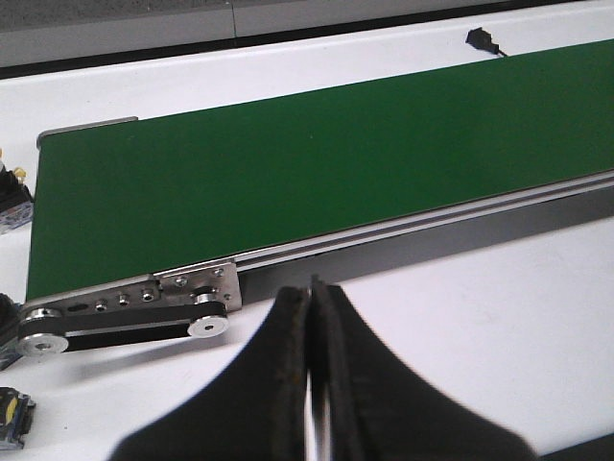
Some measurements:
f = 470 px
Camera distance of the surface at x=77, y=18? Roughly is fine. Reply in plain English.
The distance from the camera to the surface at x=77, y=18 is 51 cm.
How far off is the surface at x=364, y=113 from whoever took this picture? Roughly is fine. Reply in plain English.
From the lens, the surface at x=364, y=113 is about 40 cm away.
Tell me how far it is between the surface at x=235, y=382 and the surface at x=276, y=309. Roughly is fine. Reply in plain English.
The straight-line distance between the surface at x=235, y=382 and the surface at x=276, y=309 is 3 cm.
